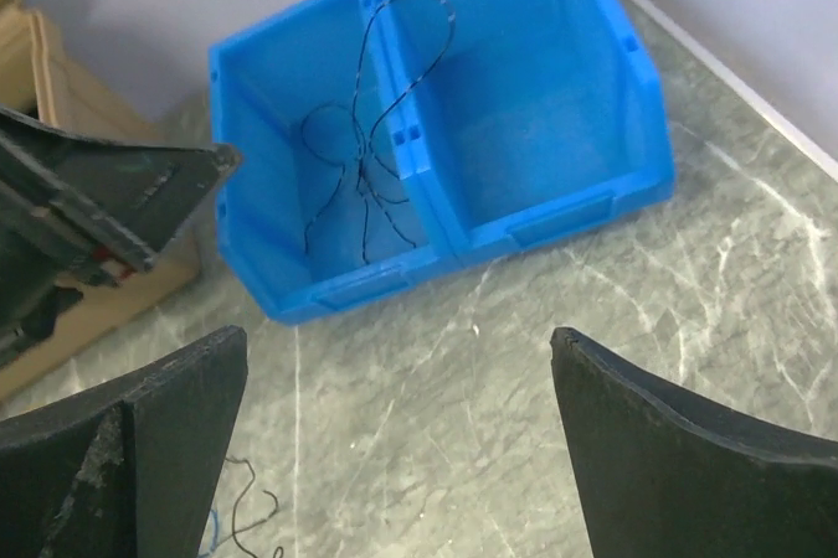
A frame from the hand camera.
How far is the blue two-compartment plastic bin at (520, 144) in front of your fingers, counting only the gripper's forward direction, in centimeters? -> 28.9 centimeters
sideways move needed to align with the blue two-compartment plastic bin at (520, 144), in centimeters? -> 9.2 centimeters to the right
